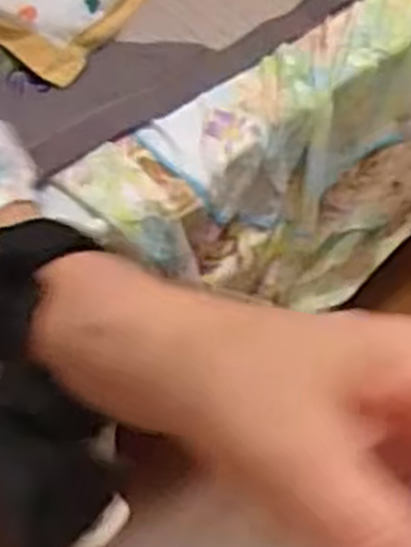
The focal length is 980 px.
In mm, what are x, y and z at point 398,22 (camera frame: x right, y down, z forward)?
(217, -282, 1080)

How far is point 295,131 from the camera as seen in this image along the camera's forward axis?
103.6 cm

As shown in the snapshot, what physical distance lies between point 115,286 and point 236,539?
1085 millimetres

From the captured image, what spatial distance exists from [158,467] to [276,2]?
0.594m

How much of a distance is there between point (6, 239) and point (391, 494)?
0.146 meters

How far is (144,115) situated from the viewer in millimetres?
999

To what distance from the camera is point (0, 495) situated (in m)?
1.284

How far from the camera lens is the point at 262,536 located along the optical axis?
132.6 centimetres

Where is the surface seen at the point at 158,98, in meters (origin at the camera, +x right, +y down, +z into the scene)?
(-0.049, -0.184, 1.011)

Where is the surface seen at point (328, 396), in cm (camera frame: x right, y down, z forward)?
(3.1, 3.1, 25.5)

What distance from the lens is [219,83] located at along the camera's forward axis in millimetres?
1013

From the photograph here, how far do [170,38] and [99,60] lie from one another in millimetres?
83

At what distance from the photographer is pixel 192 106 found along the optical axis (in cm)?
99.7

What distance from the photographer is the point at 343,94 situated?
3.450 feet

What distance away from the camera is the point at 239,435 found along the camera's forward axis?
254 millimetres

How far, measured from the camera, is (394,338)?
10.29 inches
